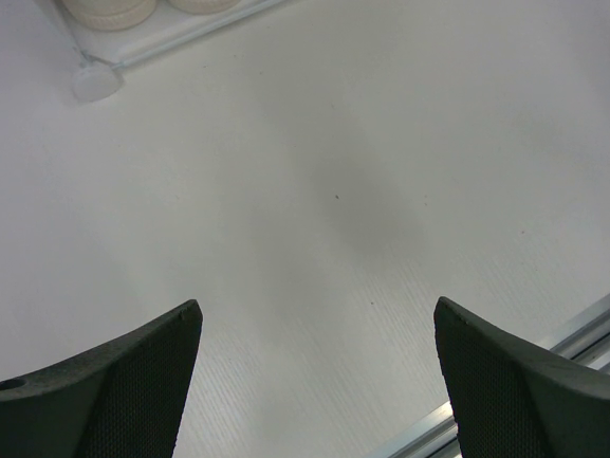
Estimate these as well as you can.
1. How far is the white sneaker at pixel (121,20) in front of your fingers, counting only the gripper's forward direction?
0.295 m along the approach axis.
2. do i go right to grab the white sneaker at pixel (121,20)? Write 1 for yes and 0 for no.
0
